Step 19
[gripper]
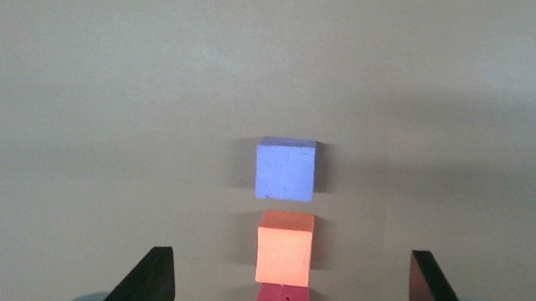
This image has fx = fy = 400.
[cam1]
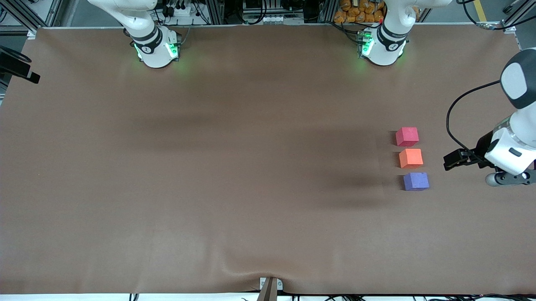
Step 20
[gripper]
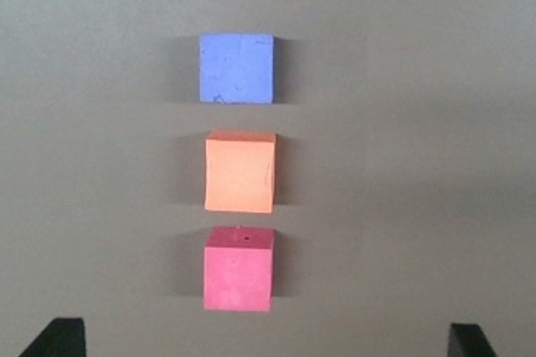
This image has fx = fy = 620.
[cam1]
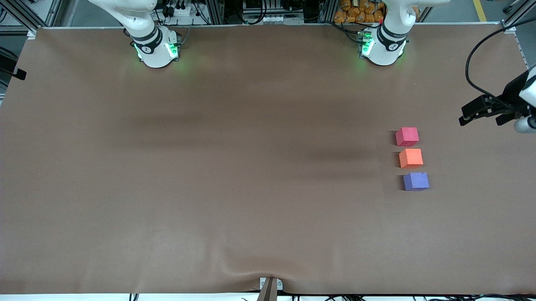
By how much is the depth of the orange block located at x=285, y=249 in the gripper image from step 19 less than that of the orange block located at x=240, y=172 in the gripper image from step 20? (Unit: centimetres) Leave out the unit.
9.7
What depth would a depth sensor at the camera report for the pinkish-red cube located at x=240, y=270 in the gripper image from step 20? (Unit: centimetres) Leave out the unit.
54.8
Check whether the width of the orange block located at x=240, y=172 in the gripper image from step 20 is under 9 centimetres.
yep
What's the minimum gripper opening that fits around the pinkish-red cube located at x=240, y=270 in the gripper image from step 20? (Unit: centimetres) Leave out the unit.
5.9
